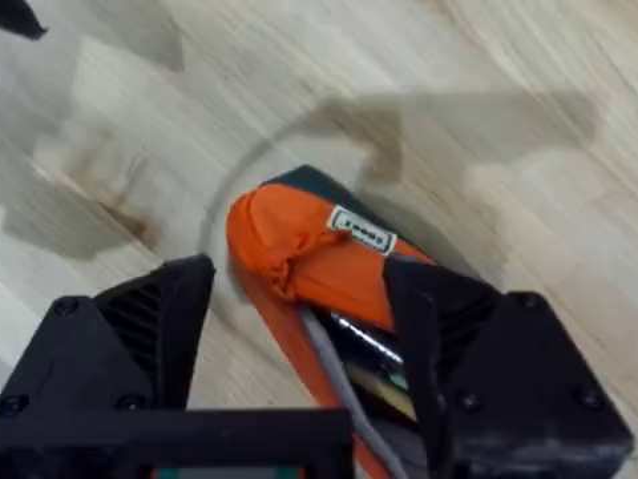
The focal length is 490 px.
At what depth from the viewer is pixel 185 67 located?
294 millimetres

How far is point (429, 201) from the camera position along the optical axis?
0.982 feet

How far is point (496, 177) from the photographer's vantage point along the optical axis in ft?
0.97

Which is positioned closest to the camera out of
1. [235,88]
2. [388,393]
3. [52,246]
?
[388,393]

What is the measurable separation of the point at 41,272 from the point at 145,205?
0.296 feet

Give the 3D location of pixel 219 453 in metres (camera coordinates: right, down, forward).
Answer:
(-0.019, 0.042, 0.095)

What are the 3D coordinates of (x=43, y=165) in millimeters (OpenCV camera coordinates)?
(-182, -49, 311)

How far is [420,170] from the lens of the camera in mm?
297

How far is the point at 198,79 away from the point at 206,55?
0.049 feet

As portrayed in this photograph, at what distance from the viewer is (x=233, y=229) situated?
0.795ft

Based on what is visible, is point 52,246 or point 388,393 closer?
point 388,393

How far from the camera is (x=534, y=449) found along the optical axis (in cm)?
10.3

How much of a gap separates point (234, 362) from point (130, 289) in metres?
0.18

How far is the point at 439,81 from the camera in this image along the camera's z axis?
0.29 meters

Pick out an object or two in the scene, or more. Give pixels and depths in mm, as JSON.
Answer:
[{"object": "white label", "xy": [364, 233], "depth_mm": 259}]

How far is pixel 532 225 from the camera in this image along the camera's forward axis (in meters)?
0.30

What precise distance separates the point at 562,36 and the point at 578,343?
7.20 inches

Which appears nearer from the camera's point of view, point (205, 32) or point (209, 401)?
point (205, 32)
